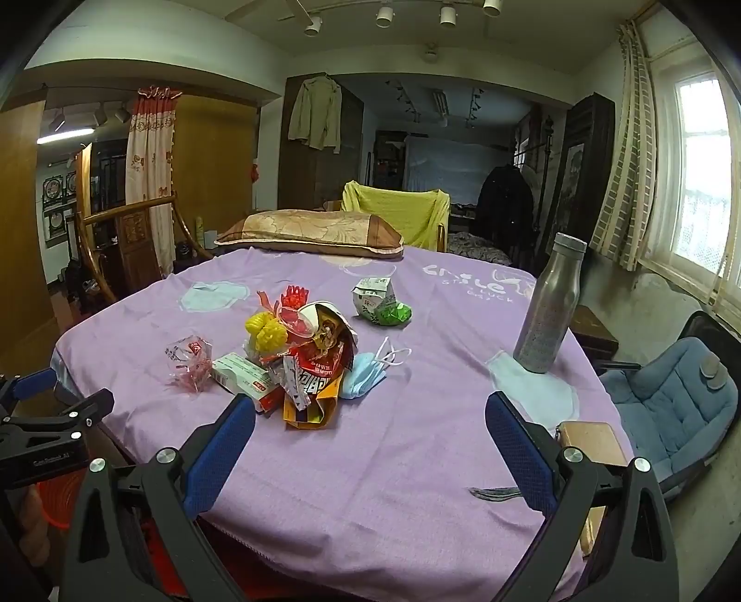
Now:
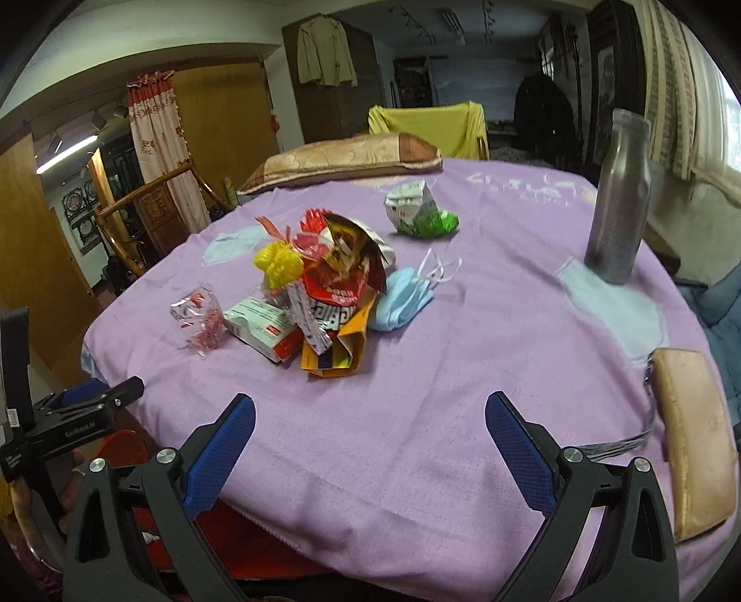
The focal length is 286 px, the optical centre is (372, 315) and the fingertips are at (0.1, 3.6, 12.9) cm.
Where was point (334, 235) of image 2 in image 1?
[322, 322]
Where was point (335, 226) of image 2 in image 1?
[324, 316]
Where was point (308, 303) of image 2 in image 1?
[298, 371]
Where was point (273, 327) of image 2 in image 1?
[258, 383]
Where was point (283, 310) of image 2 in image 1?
[266, 371]
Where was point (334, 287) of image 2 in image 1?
[317, 361]
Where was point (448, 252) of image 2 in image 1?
[399, 339]
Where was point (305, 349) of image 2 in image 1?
[286, 405]
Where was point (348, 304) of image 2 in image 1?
[325, 375]
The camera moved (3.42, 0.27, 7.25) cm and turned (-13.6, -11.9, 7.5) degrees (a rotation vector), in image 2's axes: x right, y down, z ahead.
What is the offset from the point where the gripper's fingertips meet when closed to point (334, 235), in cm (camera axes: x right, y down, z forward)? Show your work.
Match in image 1: (322, 322)
Lens distortion: small
Corrected for the turn = (322, 322) rotated by (13.6, 11.9, -7.5) degrees = (378, 256)
Parallax in x = 378 - 334 = 44 px
Pixels from centre = 378 - 372 = 6 px
Depth = (focal length * move right - pixels from centre * move ahead) / parallax = (286 * 3.42 - 6 * 7.25) / 44 = (978.12 - 43.5) / 44 = 934.62 / 44 = 21.2 cm
Right of the camera ≈ -2.9 cm
Down from the camera ≈ -6.2 cm
From the fingertips = (right, down, depth) - fingertips = (-2.9, -6.2, 21.2) - (0.1, 3.6, 12.9) = (-3.0, -9.8, 8.3) cm
Between the fingers? no
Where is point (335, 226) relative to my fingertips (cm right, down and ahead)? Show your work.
Match in image 1: (324, 316)
Lens distortion: small
Corrected for the turn = (324, 316) rotated by (13.6, 11.9, -7.5) degrees = (380, 250)
Parallax in x = 380 - 335 = 45 px
Pixels from centre = 380 - 372 = 8 px
Depth = (focal length * move right - pixels from centre * move ahead) / parallax = (286 * 3.42 - 8 * 7.25) / 45 = (978.12 - 58) / 45 = 920.12 / 45 = 20.4 cm
Right of the camera ≈ -2.7 cm
Down from the camera ≈ -6.6 cm
From the fingertips = (right, down, depth) - fingertips = (-2.7, -6.6, 20.4) - (0.1, 3.6, 12.9) = (-2.8, -10.2, 7.5) cm
Between the fingers? no
